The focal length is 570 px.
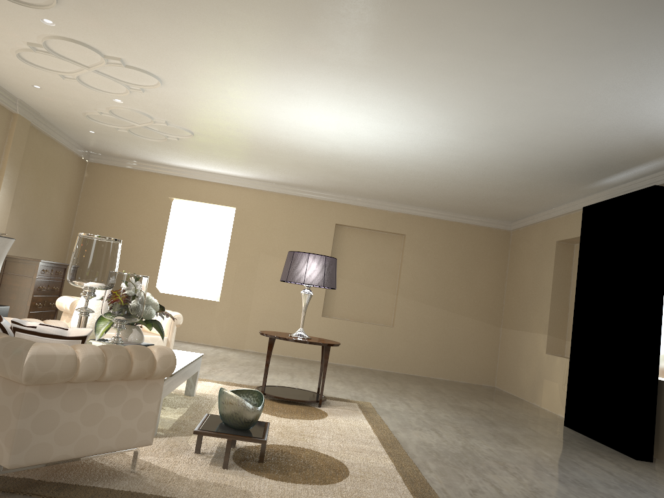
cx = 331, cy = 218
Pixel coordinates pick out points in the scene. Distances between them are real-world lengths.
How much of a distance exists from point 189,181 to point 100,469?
6.13 metres

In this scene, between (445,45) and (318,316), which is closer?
(445,45)

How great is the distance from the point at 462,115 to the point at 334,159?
7.09ft

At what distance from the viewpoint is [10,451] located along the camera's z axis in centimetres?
181

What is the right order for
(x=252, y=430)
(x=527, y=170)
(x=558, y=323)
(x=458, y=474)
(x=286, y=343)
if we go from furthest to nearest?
(x=286, y=343) > (x=558, y=323) > (x=527, y=170) > (x=458, y=474) > (x=252, y=430)

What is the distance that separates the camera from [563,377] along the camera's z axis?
20.3ft

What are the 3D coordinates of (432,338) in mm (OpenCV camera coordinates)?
(1425, 1704, 8115)

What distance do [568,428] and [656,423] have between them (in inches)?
37.2

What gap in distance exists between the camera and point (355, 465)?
9.80ft

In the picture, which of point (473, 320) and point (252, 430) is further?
point (473, 320)

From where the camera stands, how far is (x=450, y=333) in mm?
8146

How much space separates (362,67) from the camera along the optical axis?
149 inches

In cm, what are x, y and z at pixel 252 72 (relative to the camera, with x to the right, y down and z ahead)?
(-57, -106, 415)

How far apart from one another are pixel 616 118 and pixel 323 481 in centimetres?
308

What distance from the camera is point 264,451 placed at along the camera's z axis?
9.16 ft

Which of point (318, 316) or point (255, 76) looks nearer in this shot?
point (255, 76)

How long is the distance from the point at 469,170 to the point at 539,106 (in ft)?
6.38

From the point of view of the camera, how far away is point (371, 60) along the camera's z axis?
12.0 ft

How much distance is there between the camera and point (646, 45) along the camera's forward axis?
9.71 feet

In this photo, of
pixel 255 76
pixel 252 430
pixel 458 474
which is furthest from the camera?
pixel 255 76

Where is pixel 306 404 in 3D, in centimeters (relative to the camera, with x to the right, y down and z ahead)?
(-20, 146, 449)

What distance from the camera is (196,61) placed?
4.11m

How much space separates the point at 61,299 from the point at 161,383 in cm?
284
